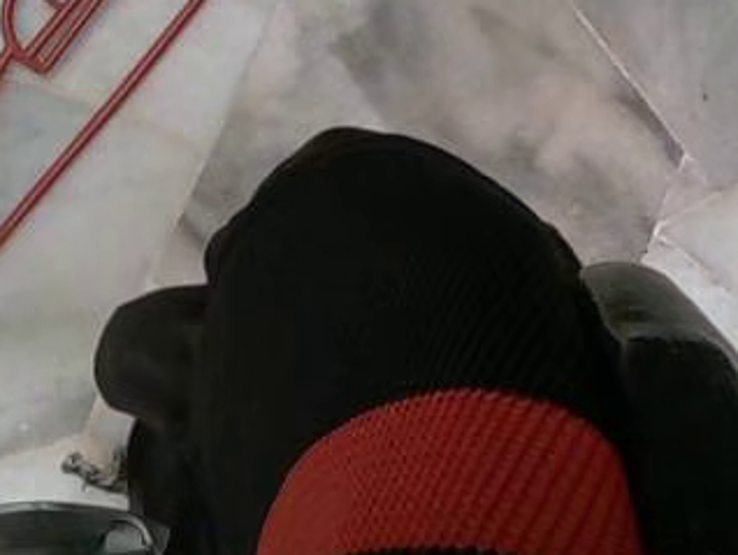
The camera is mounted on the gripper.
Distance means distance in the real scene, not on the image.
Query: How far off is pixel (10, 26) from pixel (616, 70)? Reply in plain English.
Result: Straight-line distance, pixel (616, 70) to pixel (10, 26): 42.6 cm.
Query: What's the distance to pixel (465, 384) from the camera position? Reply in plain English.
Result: The estimated depth of pixel (465, 384) from the camera is 7.1 cm.
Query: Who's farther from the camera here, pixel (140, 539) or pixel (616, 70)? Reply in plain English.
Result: Out of pixel (140, 539) and pixel (616, 70), the one further from the camera is pixel (616, 70).
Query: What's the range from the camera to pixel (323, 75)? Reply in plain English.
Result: From the viewpoint of this photo, pixel (323, 75) is 65.8 cm away.
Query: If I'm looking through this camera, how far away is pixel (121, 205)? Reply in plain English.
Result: The z-distance from the camera to pixel (121, 205) is 64.3 cm.
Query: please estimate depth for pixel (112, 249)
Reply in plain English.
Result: Pixel (112, 249) has a depth from the camera of 64.2 cm.
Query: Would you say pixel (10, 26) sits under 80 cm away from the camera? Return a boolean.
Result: true
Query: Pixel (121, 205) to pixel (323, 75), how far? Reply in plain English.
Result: The actual distance between pixel (121, 205) and pixel (323, 75) is close to 16.5 cm.
